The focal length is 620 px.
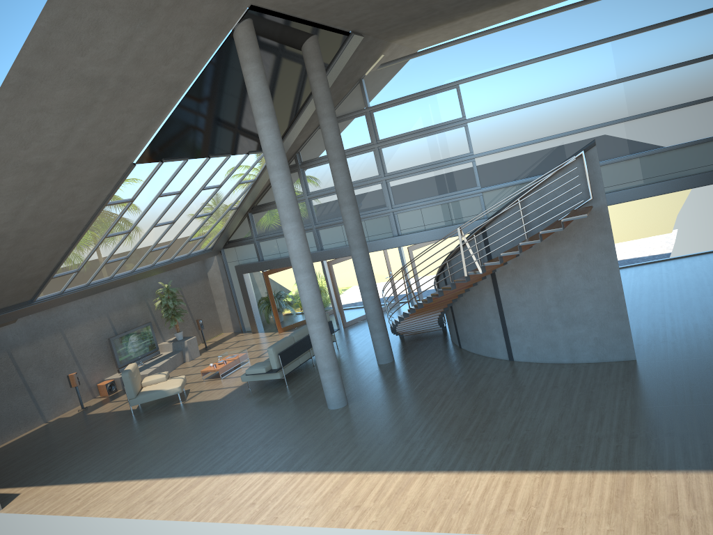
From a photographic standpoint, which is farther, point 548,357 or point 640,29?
point 640,29

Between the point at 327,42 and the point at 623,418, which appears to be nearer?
the point at 623,418

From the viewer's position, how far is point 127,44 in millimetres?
8975

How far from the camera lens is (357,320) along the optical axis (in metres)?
18.0

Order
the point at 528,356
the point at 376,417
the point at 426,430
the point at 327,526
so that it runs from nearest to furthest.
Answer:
the point at 327,526 < the point at 426,430 < the point at 376,417 < the point at 528,356

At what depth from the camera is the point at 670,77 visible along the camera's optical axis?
14020 millimetres

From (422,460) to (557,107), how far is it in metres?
9.87

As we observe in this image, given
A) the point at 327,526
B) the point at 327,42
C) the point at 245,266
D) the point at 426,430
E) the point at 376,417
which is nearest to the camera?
the point at 327,526

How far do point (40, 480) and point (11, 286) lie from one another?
4.10 metres

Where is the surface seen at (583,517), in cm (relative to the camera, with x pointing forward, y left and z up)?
(628, -231, -255)

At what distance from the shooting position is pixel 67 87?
888 cm

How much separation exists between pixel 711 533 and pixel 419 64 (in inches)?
498

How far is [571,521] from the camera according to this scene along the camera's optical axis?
627cm

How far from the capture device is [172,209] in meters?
15.0

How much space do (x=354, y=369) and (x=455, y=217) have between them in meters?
5.16

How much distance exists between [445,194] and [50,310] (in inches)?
416

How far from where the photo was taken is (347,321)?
17.7 m

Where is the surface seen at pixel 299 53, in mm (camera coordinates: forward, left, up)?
(12659, 1178, 4375)

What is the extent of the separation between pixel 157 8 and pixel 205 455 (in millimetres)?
7076

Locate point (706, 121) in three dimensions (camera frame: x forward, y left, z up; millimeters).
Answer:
(14035, -7953, 3316)

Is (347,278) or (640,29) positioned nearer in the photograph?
(640,29)

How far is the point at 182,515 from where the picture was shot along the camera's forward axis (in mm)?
8466

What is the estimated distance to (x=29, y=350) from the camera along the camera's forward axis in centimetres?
1510
